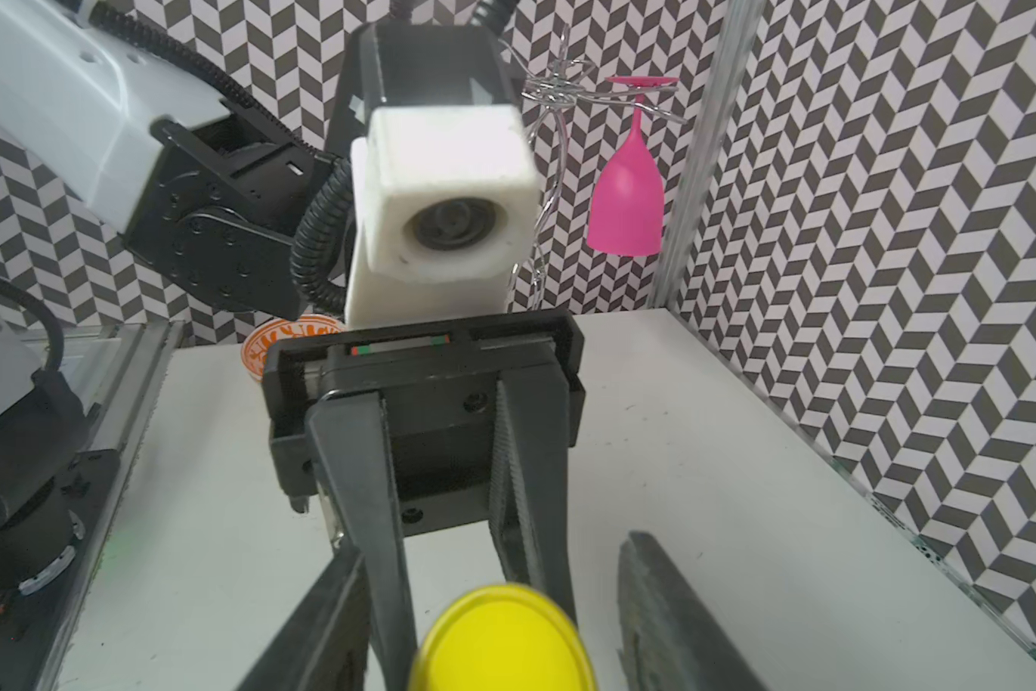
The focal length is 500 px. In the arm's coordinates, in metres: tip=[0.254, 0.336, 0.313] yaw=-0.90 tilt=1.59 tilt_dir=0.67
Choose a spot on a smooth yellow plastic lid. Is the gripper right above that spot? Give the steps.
Smooth yellow plastic lid: at (503, 657)
Going straight down, the gripper lands at: (481, 590)
Offset right in the picture ~ 0.004 m
Offset up in the picture ~ -0.010 m
Picture right, in the arm's axes = (cos(yaw), sin(yaw)) = (cos(-0.90), sin(-0.90)) = (0.622, -0.783)
Picture up, in the arm's axes = (-sin(yaw), cos(yaw)) = (0.783, 0.622)
Move = offset right * picture right + offset up * picture up = 0.004 * (0.622, -0.783) + (-0.010) * (0.783, 0.622) = (-0.005, -0.009) m
Goal = tip + move = (0.254, 0.336) + (-0.005, -0.009) = (0.249, 0.327) m
Length of the move = sqrt((-0.005)**2 + (-0.009)**2) = 0.010 m
Lined up (within 0.02 m)? 0.010 < 0.02, so yes
